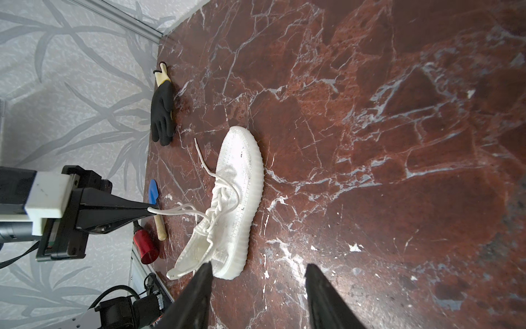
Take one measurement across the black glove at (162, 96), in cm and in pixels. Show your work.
Physical size: about 24.8 cm
Edge pixels: (162, 62), (162, 145)
Apparent size = 145 - 62 = 83 px
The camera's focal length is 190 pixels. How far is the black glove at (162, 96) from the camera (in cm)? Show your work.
Depth = focal length * physical size / apparent size = 190 * 24.8 / 83 = 56.8 cm
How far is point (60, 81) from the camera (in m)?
0.542
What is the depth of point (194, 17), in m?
0.484
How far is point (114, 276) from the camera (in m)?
0.714
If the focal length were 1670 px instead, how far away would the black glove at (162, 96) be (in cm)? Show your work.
Depth = focal length * physical size / apparent size = 1670 * 24.8 / 83 = 499.0 cm
